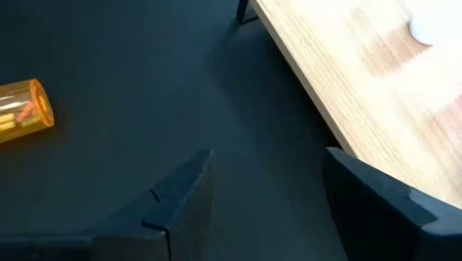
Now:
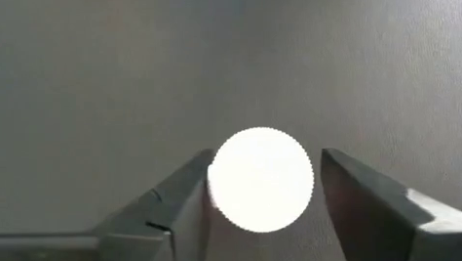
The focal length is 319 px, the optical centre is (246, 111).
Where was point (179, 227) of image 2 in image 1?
on the gripper
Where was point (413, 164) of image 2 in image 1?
[184, 4]
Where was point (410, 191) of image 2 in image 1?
on the gripper
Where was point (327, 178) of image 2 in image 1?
on the gripper
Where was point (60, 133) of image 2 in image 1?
out of view
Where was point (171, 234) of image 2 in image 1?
on the gripper
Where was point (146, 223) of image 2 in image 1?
on the gripper
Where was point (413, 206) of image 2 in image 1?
on the gripper
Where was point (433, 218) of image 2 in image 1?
on the gripper
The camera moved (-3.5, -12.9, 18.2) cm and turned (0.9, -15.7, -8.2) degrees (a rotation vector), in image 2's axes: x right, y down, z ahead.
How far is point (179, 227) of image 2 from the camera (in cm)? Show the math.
Same point in image 1: it moves with the camera, so can't triangulate
Depth by eye ~ 6.7 cm
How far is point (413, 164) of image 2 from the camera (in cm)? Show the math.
Same point in image 1: (184, 4)
Lens distortion: small
Corrected for the turn = (184, 4) rotated by (-0.9, 15.7, 8.2) degrees = (287, 9)
Parallax in y = 9 - 164 = -155 px
Pixels from centre = 9 - 111 = -102 px
Depth = (focal length * move down - pixels from centre * move ahead) / parallax = (319 * (-12.9) - (-102) * 18.2) / (-155) = (-4115.1 - (-1856.4)) / (-155) = -2258.7 / (-155) = 14.6 cm
